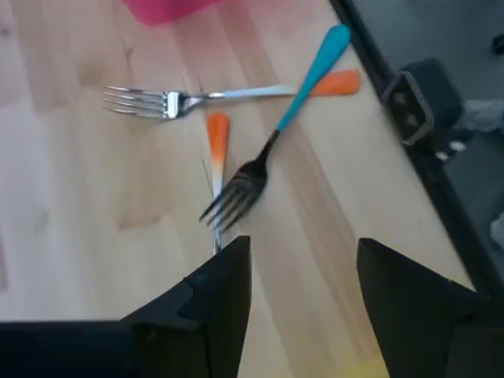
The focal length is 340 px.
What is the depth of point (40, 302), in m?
0.249
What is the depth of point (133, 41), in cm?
30.5
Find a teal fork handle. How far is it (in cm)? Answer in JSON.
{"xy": [336, 40], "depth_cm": 28.5}
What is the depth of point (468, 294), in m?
0.069
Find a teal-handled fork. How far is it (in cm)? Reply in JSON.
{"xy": [237, 197], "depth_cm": 26.3}
